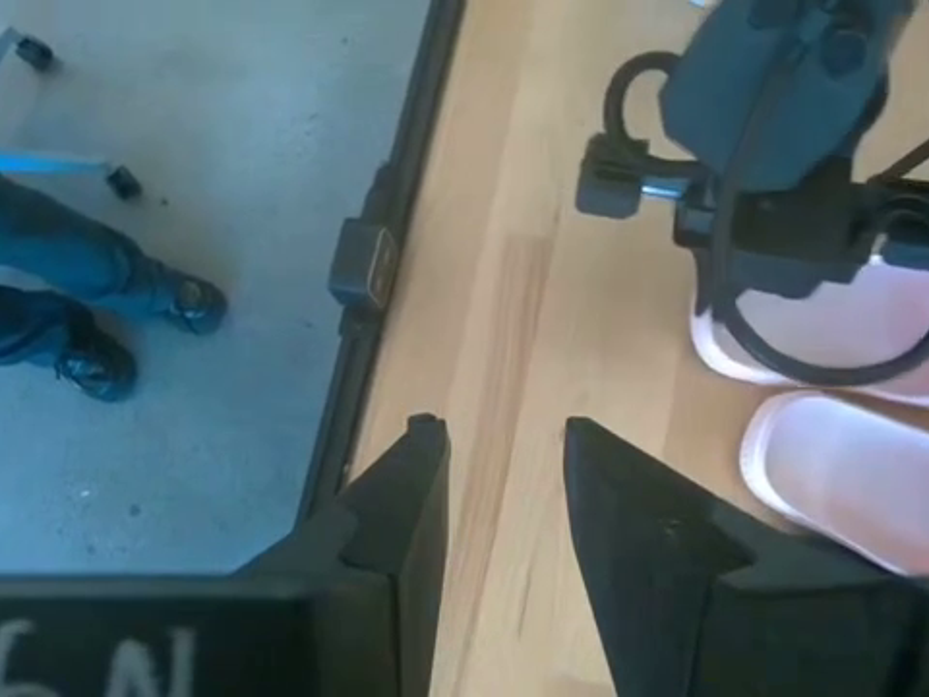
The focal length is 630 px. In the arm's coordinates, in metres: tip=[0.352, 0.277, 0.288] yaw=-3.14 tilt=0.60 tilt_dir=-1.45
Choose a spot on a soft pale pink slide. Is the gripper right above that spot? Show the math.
Soft pale pink slide: pixel (864, 477)
Where the gripper would land: (502, 488)
Gap right in the image ~ 0.217 m
Gap up in the image ~ 0.007 m
Image right, in the arm's axes = (cos(yaw), sin(yaw)) = (cos(-3.14), sin(-3.14)) = (-1.000, -0.002)
Image up, in the arm's axes = (-sin(yaw), cos(yaw)) = (0.002, -1.000)
Move = gap right * image right + gap up * image up = 0.217 * (-1.000, -0.002) + 0.007 * (0.002, -1.000) = (-0.217, -0.007) m
Target = tip + move = (0.352, 0.277) + (-0.217, -0.007) = (0.135, 0.270) m
Distance to move = sqrt((-0.217)**2 + (-0.007)**2) = 0.217 m
Lined up (within 0.02 m)? 0.217 >= 0.02, so no
